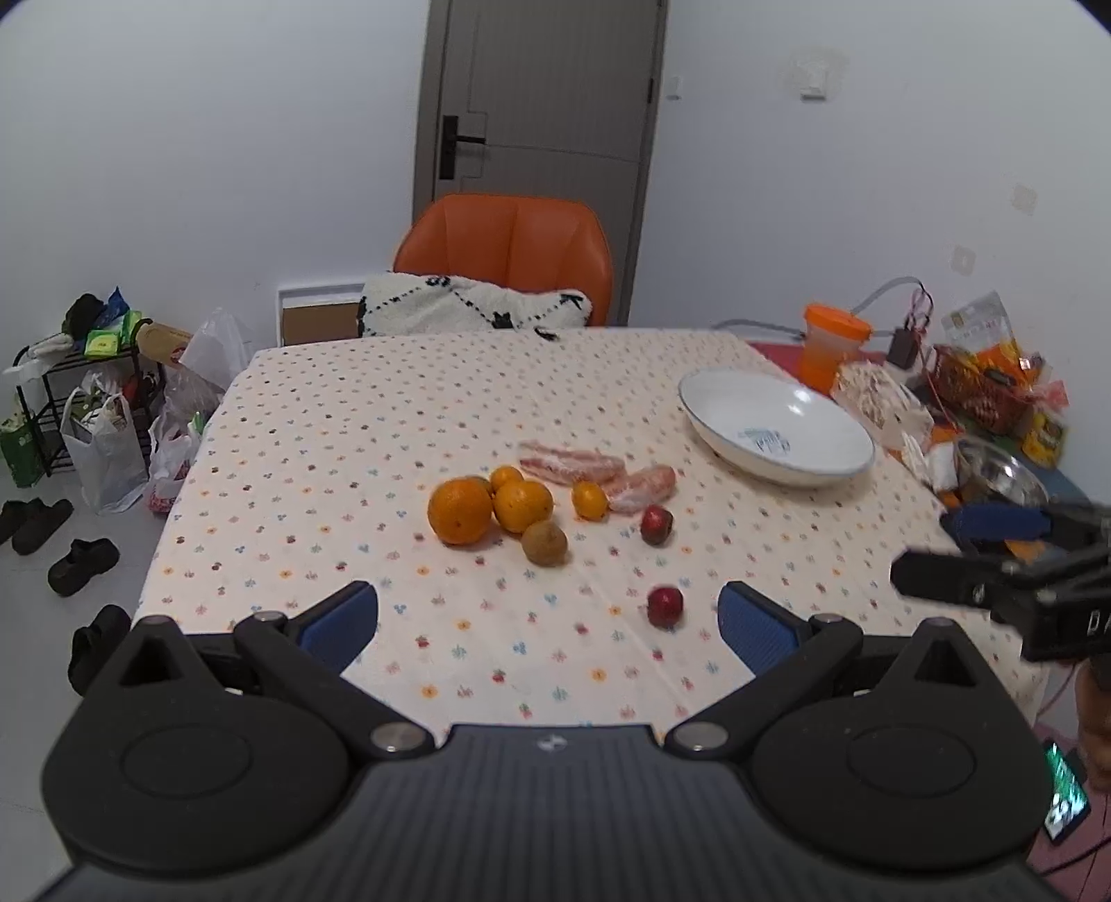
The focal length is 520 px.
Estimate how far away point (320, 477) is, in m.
0.375
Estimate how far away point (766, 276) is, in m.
1.296
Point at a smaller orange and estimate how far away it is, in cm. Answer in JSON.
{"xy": [588, 496], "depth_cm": 36.3}
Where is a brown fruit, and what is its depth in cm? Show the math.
Position in the image: (546, 543)
Edges: (521, 543), (567, 543)
Apparent span = 567 − 521 = 46 px
Physical span ≈ 2.8 cm
Depth = focal length × physical span / apparent span = 520 × 2.8 / 46 = 31.7 cm
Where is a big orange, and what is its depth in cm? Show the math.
Position in the image: (460, 505)
Edges: (460, 478), (460, 544)
Apparent span = 544 − 478 = 66 px
Physical span ≈ 4.1 cm
Depth = focal length × physical span / apparent span = 520 × 4.1 / 66 = 32.3 cm
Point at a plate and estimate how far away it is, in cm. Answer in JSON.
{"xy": [781, 430], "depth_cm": 50.9}
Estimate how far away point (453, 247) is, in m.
1.048
